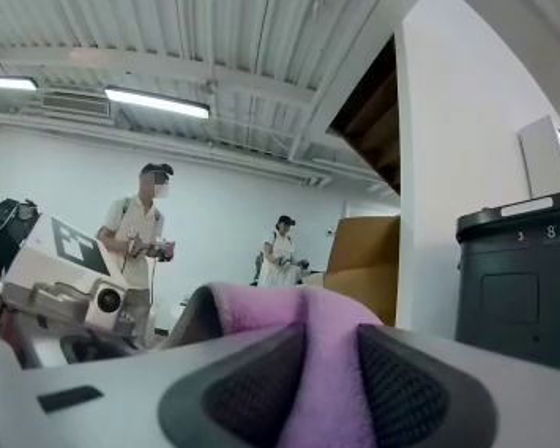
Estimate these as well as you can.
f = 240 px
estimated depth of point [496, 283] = 0.450 meters
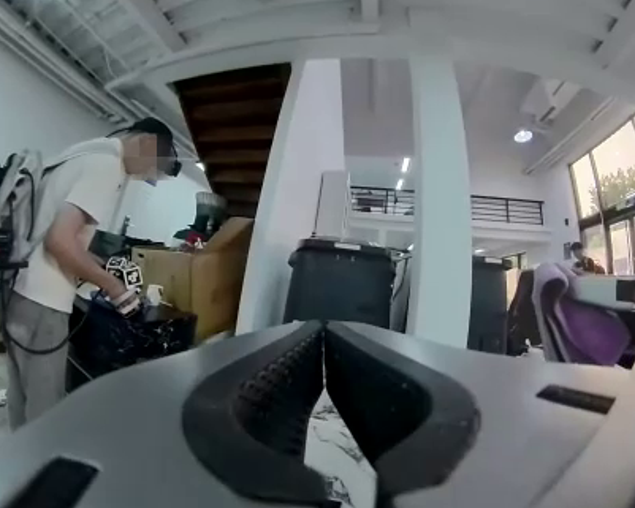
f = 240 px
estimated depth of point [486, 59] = 1.058 meters
